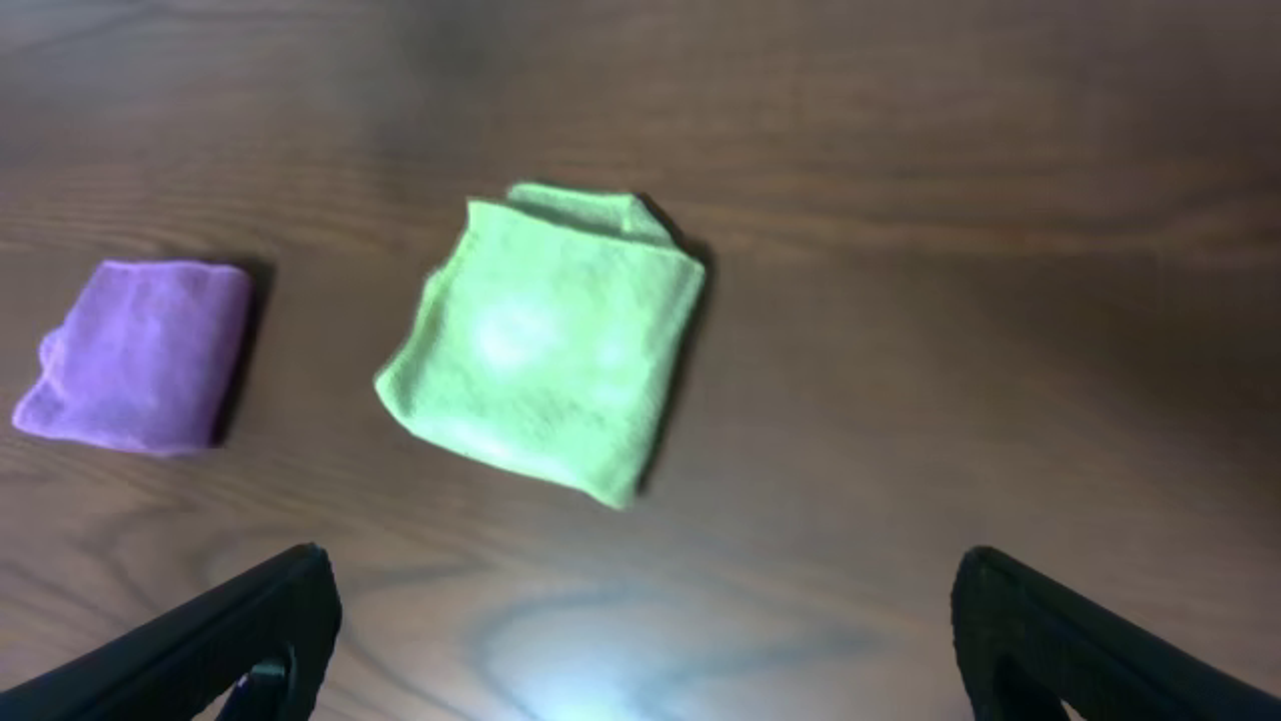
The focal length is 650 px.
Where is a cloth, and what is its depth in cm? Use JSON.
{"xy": [523, 379], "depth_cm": 34.2}
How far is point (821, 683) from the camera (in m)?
0.284
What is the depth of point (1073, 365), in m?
0.288
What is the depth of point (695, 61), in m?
0.399
